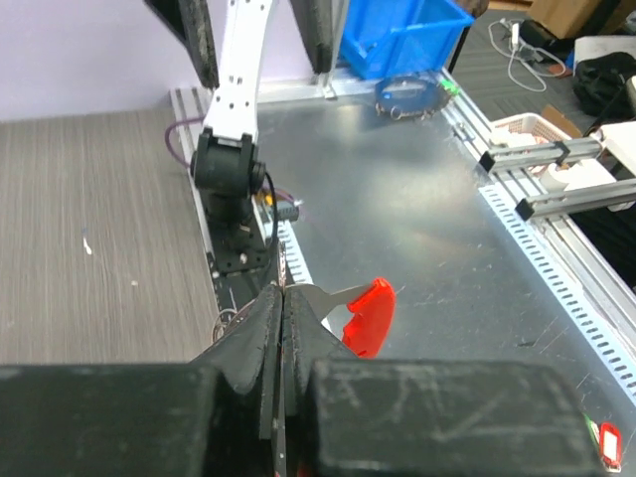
is the camera less than 37 centimeters away from pixel (107, 55)
Reply YES or NO.
Answer:
NO.
is the camera less than 400 centimeters away from pixel (602, 96)
Reply YES or NO.
Answer:
YES.
is the camera less than 33 centimeters away from pixel (191, 19)
Reply YES or NO.
Answer:
YES.
